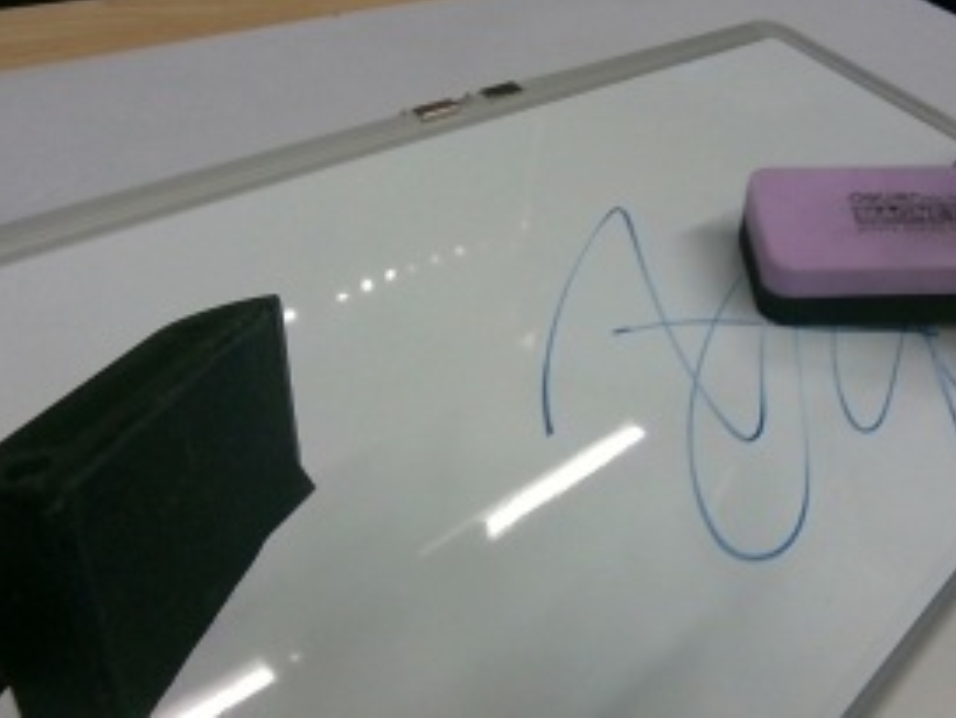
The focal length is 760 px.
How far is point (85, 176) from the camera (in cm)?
26.1
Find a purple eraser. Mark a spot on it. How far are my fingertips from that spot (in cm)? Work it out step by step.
Where the fingertips would meet: at (656, 348), depth ~ 11.4 cm
Purple eraser: at (908, 236), depth ~ 24.6 cm
Ahead = object depth - fingertip depth = 24.6 - 11.4 = 13.2 cm
Right of the fingertips ~ 9.3 cm
Down from the fingertips ~ -2.8 cm
Straight-line distance = sqrt(ahead**2 + right**2 + down**2) = sqrt(13.2**2 + 9.3**2 + (-2.8)**2) = 16.4 cm
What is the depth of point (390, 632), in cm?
16.4
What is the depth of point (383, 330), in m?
0.22
